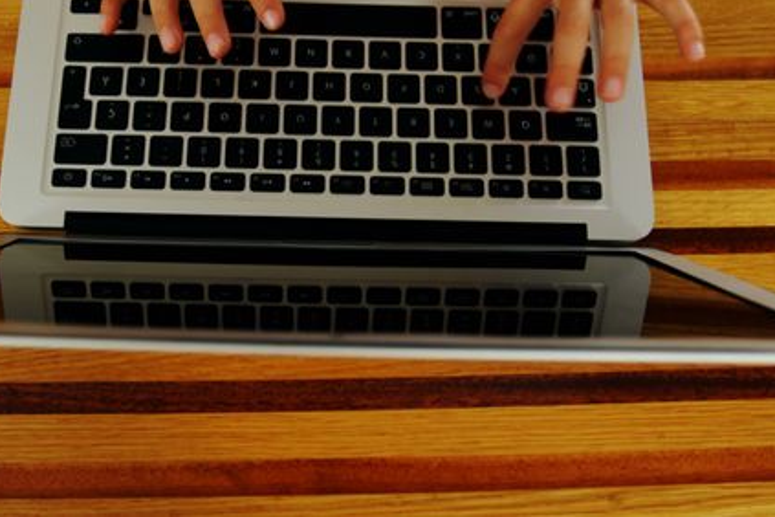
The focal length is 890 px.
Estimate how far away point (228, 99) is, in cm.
45.0
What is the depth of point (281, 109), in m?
0.45
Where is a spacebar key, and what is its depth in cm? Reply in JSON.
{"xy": [360, 21], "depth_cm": 46.4}
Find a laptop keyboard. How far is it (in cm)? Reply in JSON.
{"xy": [319, 107], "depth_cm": 45.1}
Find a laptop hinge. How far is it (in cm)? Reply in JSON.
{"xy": [323, 230], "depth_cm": 44.4}
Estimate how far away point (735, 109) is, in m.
0.49
